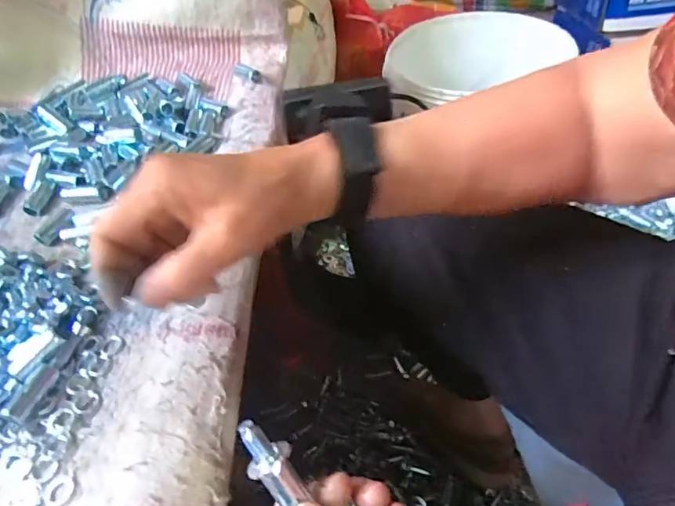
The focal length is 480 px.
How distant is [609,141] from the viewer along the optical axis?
268mm

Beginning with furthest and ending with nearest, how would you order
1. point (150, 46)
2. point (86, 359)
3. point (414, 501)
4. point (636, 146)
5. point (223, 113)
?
1. point (414, 501)
2. point (150, 46)
3. point (223, 113)
4. point (86, 359)
5. point (636, 146)

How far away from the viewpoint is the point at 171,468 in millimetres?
245

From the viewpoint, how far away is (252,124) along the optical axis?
443 mm

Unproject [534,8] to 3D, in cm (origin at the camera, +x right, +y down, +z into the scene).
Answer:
(51.0, -63.5, 123.5)

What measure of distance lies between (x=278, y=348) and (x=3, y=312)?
0.559 metres

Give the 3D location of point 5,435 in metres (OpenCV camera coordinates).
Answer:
(-0.184, 0.101, 0.264)

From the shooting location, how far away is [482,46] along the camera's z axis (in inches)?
35.16

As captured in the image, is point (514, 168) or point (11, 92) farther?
point (11, 92)

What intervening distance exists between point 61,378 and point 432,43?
0.833 m

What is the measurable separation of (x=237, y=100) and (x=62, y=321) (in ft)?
0.876

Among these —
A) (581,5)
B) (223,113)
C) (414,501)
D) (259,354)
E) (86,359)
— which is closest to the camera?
(86,359)

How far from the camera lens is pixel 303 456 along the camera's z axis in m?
0.707

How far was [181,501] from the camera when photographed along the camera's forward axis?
23.7 centimetres

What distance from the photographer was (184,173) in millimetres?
224

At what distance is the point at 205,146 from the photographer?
42.1 centimetres

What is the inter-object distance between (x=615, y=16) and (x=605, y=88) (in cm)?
87.2

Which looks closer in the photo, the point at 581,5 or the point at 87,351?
the point at 87,351

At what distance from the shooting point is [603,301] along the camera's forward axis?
0.386 metres

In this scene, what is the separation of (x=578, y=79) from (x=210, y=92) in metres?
0.346

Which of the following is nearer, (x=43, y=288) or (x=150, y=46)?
(x=43, y=288)

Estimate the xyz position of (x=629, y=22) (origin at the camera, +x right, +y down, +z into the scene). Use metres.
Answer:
(0.578, -0.456, 0.942)

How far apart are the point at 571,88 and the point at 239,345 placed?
9.79 inches
